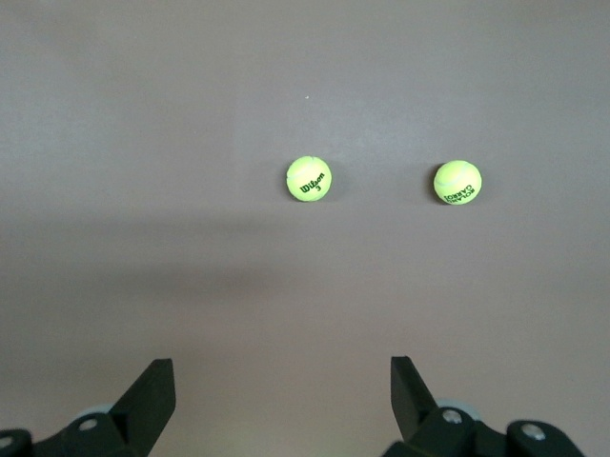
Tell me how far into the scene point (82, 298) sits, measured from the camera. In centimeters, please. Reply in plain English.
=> Estimated at 60.9cm.
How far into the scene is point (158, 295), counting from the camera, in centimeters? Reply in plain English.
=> Depth: 61.3cm.
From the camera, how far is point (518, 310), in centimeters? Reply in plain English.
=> 64.0cm.
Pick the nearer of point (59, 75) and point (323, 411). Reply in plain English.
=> It's point (59, 75).
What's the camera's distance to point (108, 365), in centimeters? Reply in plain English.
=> Depth: 63.1cm.
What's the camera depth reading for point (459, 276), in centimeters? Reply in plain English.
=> Somewhere near 62.7cm.
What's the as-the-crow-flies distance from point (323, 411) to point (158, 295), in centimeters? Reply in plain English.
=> I get 35.5cm.
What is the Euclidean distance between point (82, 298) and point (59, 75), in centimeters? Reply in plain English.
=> Around 35.2cm, point to point.
